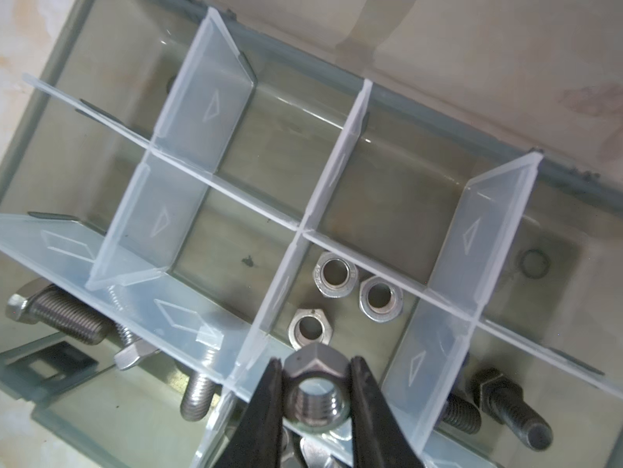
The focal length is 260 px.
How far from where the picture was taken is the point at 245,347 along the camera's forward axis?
4.17 inches

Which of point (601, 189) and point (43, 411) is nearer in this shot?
point (601, 189)

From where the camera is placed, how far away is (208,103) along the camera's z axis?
0.131 m

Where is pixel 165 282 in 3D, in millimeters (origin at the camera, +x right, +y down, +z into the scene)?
(-85, 26, 156)

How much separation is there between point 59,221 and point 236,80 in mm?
131

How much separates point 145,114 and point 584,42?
0.269 meters

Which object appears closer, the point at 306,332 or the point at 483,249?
the point at 483,249

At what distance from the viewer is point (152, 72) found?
0.171 m

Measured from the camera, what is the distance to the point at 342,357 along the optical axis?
3.44 inches

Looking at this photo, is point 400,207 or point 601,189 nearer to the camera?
point 601,189

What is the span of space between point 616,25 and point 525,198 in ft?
0.480

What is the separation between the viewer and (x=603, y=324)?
0.142 m

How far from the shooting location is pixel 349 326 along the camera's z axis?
0.514 ft

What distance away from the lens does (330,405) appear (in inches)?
3.32

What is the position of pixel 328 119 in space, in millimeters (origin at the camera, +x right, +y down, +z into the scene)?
(11, -65, 157)

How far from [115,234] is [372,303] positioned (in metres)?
0.131

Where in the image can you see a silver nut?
(319,391)

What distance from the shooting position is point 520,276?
0.145 meters
